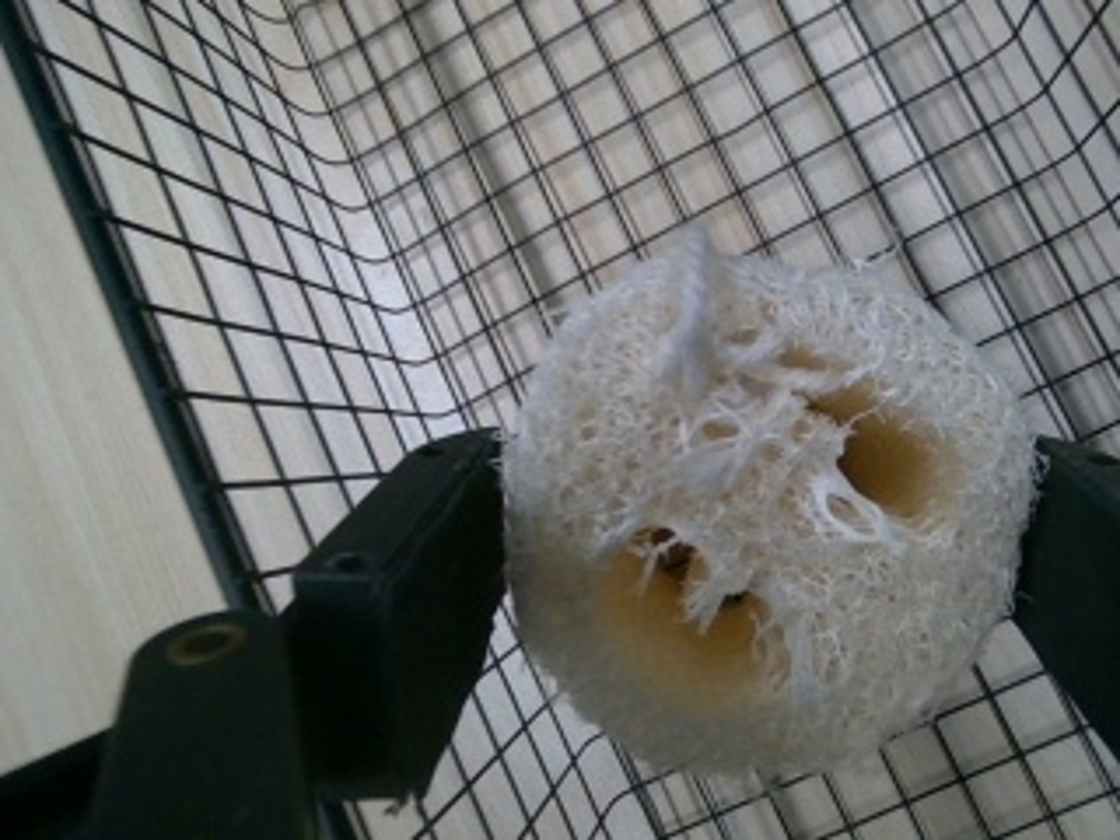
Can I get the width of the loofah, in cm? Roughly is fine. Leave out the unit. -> 5
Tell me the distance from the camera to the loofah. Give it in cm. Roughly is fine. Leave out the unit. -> 7
